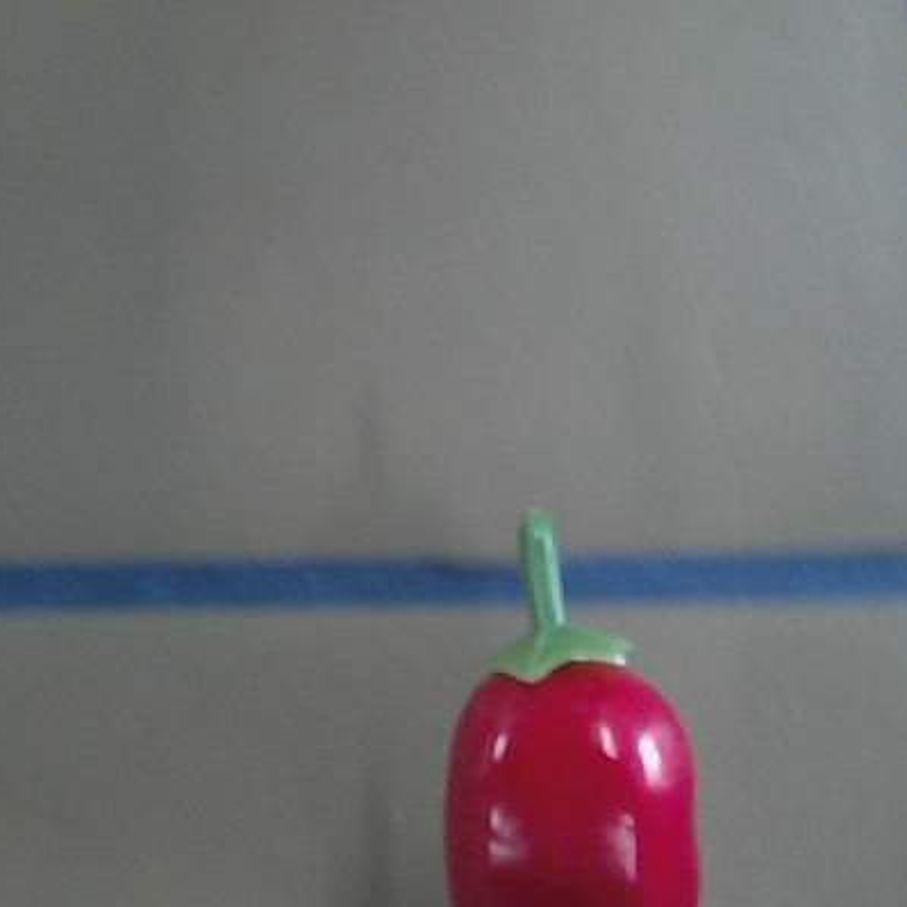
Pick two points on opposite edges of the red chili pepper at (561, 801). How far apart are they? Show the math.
True size ~ 3.7 cm
Edges: (448, 801), (692, 801)
Size in the image = 692 - 448 = 244 px
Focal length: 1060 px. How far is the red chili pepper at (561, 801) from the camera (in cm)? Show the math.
Distance = focal length * true size / size in the image = 1060 * 3.7 / 244 = 16.1 cm
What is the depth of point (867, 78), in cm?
22.3
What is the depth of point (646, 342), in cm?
21.6
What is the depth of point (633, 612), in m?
0.208
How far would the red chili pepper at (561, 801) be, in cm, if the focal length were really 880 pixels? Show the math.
Distance = focal length * true size / size in the image = 880 * 3.7 / 244 = 13.3 cm
